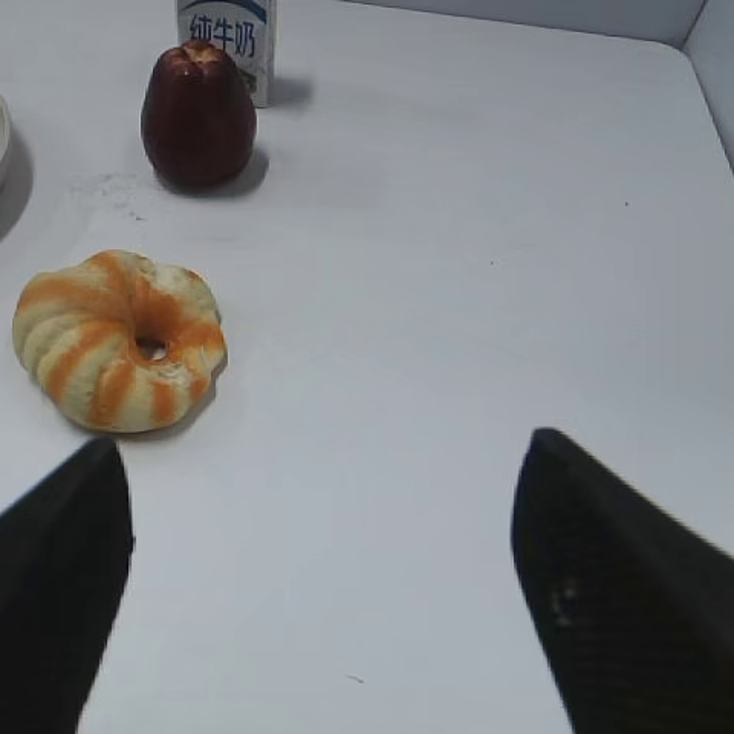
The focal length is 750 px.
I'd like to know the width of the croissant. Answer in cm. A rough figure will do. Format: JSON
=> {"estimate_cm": 10}
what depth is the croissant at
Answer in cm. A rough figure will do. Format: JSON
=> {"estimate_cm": 38}
